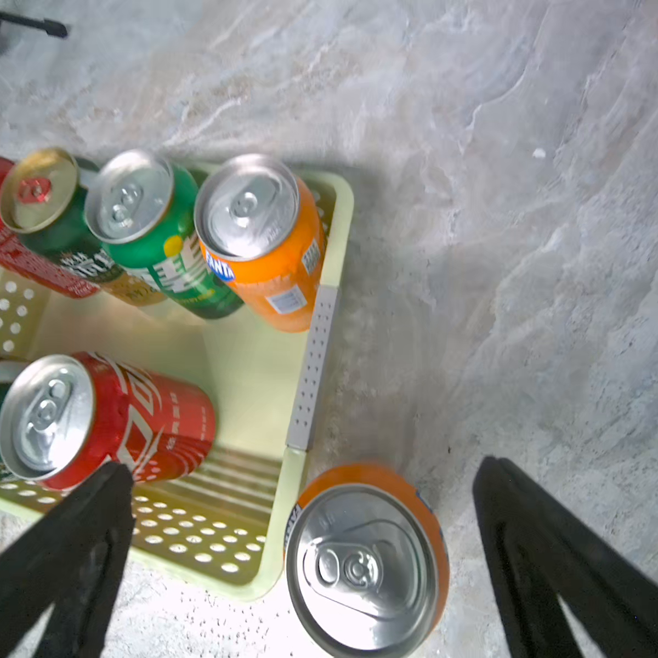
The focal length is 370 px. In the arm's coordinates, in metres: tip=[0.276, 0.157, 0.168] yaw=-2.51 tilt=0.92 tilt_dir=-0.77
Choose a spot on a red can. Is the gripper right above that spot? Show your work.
Red can: at (105, 421)
Going straight down, the gripper lands at: (332, 526)
Offset right in the picture: about -0.110 m
Offset up in the picture: about 0.042 m
Picture right, in the arm's axes = (cos(yaw), sin(yaw)) = (cos(-2.51), sin(-2.51)) = (-0.807, -0.590)
Picture up, in the arm's axes = (-sin(yaw), cos(yaw)) = (0.590, -0.807)
Move = offset right * picture right + offset up * picture up = -0.110 * (-0.807, -0.590) + 0.042 * (0.590, -0.807) = (0.114, 0.031) m
Goal = tip + move = (0.276, 0.157) + (0.114, 0.031) = (0.390, 0.188) m
Length of the move = sqrt(0.114^2 + 0.031^2) = 0.118 m
Lined up (within 0.02 m)? 0.118 >= 0.02, so no
